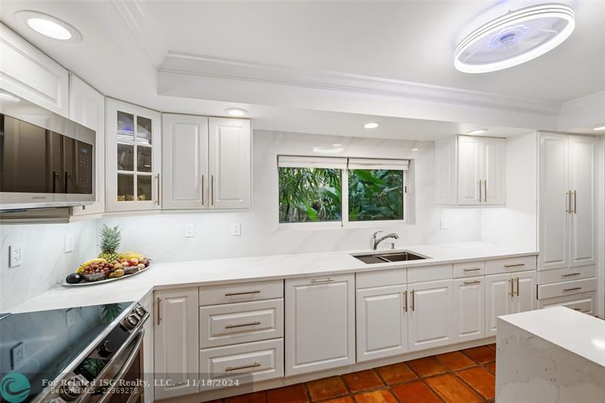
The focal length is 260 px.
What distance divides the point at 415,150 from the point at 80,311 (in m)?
3.14

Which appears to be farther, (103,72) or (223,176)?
(223,176)

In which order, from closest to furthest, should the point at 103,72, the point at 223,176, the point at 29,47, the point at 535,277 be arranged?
the point at 29,47
the point at 103,72
the point at 223,176
the point at 535,277

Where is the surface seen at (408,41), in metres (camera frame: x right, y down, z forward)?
(0.61, -0.93, 1.50)

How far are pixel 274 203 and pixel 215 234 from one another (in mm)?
631

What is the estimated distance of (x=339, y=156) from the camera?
2.76m

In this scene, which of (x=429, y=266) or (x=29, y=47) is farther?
(x=429, y=266)

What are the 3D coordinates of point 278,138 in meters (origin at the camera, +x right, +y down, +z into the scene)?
(-0.24, -0.62, 2.56)

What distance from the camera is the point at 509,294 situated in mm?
2510

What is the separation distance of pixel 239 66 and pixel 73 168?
112 cm

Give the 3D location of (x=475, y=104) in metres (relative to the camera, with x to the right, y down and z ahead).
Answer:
(1.55, -0.87, 2.32)

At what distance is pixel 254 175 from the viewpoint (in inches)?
98.3

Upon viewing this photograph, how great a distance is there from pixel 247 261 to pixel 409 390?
161 centimetres

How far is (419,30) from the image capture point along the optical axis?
1411 millimetres

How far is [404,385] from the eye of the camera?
2.00 meters

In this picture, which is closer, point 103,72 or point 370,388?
point 103,72

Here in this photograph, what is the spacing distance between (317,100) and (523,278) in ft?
8.69

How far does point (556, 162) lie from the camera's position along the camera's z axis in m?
2.65

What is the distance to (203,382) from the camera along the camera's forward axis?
70.1 inches

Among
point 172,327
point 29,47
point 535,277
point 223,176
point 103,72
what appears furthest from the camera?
point 535,277

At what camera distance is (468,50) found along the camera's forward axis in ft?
4.58

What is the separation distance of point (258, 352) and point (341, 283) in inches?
31.2

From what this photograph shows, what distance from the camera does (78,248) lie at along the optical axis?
185 cm
